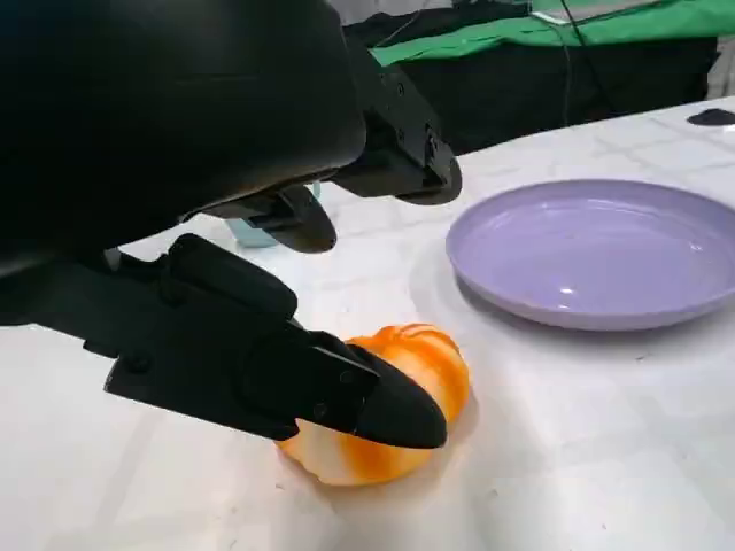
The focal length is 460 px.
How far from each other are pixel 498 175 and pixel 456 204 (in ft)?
0.299

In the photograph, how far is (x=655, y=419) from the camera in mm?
203

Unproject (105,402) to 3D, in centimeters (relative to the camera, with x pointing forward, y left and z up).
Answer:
(28.1, 16.9, -7.9)

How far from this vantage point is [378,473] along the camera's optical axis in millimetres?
182

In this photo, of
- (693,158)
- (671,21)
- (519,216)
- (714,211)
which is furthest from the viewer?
(671,21)

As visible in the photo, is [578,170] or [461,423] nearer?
[461,423]

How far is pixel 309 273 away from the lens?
384 mm

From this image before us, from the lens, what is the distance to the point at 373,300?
33.0 cm

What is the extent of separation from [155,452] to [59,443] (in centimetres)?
6.8

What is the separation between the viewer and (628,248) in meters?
0.323

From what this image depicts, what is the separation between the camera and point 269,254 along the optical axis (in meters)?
0.430

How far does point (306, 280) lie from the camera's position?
0.374 m

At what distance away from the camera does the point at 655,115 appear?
0.598 m

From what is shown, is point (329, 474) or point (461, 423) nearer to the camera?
point (329, 474)

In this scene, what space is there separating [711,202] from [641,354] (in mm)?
149

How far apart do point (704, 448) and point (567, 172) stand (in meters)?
0.354

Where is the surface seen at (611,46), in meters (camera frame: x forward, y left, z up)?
(0.791, -0.421, 0.410)

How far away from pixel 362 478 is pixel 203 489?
84 mm

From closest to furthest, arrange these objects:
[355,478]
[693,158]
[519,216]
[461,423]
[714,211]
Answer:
[355,478] → [461,423] → [714,211] → [519,216] → [693,158]

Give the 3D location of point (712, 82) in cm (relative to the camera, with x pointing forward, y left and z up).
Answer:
(82.6, -62.6, 36.2)

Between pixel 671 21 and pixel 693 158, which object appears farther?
pixel 671 21

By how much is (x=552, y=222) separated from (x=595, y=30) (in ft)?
2.008

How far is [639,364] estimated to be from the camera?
0.763 feet
